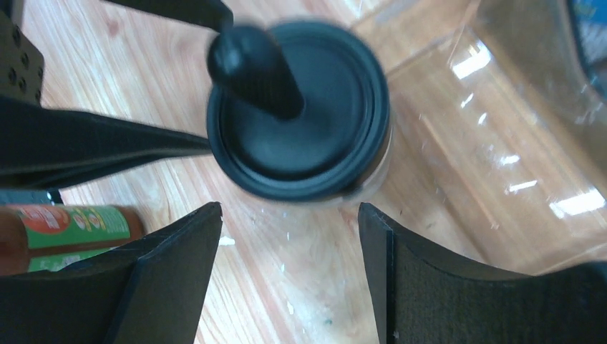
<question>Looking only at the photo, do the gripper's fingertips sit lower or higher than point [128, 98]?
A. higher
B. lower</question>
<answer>B</answer>
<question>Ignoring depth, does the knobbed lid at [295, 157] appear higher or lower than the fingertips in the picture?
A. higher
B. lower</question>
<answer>A</answer>
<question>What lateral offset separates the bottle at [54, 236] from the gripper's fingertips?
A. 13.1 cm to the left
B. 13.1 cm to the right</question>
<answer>A</answer>
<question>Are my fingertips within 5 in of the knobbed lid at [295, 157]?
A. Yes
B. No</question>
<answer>A</answer>
